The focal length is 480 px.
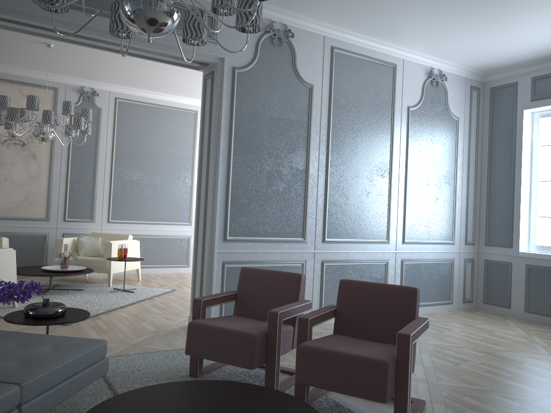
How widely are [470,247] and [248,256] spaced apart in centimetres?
289

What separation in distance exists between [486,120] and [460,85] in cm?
55

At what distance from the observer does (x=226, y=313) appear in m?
3.89

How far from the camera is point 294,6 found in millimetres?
4032

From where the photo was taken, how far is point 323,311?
261 centimetres

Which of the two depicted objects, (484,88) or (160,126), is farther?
(160,126)

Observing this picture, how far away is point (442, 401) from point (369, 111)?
288 cm

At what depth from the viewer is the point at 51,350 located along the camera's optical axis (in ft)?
6.65

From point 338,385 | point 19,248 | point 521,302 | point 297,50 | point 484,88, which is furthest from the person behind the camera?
point 19,248

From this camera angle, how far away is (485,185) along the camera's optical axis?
555 centimetres

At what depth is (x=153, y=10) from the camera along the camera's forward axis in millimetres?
1766

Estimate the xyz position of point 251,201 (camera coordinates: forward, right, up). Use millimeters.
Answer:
(4011, -206, -27)

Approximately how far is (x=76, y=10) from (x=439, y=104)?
3.72 m

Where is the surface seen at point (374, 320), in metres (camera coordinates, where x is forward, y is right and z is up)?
(2.61, 0.54, -0.67)

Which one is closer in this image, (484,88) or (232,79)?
(232,79)

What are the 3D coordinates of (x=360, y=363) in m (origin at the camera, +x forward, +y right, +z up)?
(2.15, 0.38, -0.74)

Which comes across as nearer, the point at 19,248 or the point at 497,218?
the point at 497,218

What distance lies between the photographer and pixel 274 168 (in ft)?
13.6

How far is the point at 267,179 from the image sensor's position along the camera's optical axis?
4.09 meters

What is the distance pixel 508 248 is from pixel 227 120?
347 cm

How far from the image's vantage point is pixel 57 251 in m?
5.98

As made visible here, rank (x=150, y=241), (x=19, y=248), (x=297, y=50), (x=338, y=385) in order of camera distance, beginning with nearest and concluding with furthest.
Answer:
(x=338, y=385), (x=297, y=50), (x=19, y=248), (x=150, y=241)

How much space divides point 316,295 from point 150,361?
5.82ft
